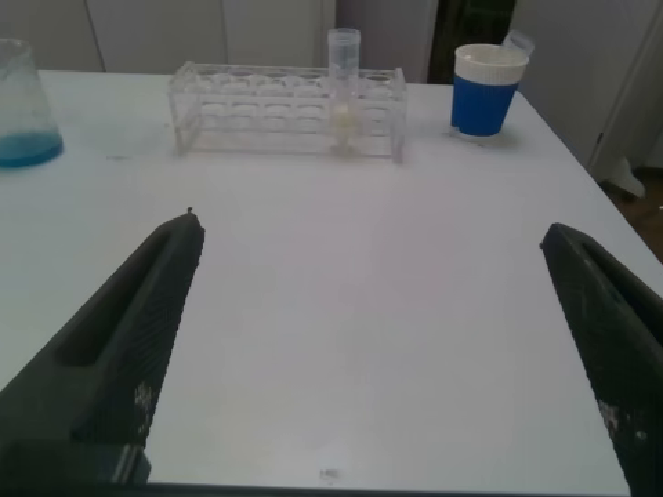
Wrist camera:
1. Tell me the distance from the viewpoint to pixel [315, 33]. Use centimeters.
105.5cm
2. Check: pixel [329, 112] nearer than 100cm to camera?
yep
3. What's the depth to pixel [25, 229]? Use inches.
14.8in
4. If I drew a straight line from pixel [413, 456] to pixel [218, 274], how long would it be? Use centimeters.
19.0cm
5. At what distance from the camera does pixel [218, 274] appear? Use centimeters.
34.3cm
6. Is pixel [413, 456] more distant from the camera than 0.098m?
yep
